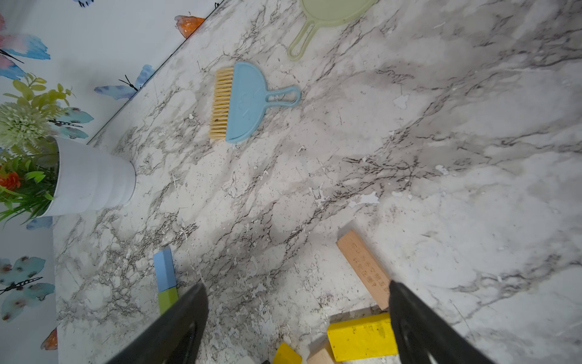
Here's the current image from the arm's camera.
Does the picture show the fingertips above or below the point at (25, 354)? above
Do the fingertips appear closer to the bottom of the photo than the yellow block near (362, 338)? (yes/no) no
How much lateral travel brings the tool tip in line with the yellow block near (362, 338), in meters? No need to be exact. 0.07 to the right
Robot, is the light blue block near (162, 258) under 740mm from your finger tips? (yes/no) yes
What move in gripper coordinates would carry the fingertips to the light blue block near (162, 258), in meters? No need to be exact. 0.22 to the left, 0.18 down, 0.19 forward
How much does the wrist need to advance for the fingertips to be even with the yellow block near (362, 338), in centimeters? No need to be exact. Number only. 6
